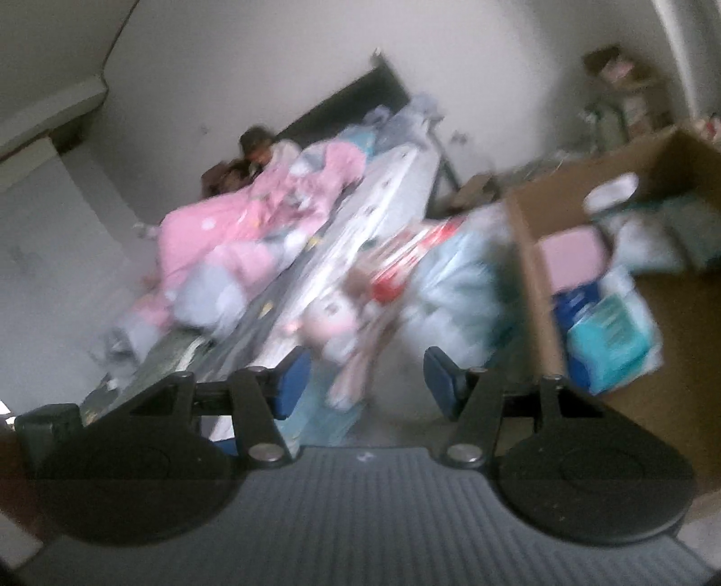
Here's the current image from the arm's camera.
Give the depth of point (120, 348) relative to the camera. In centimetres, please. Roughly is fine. 94
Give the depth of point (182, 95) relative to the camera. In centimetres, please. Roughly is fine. 211
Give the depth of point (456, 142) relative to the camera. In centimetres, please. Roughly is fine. 184
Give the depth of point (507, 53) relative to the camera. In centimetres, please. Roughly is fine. 141
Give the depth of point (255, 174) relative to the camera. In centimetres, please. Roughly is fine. 212
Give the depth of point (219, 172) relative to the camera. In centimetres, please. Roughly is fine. 222
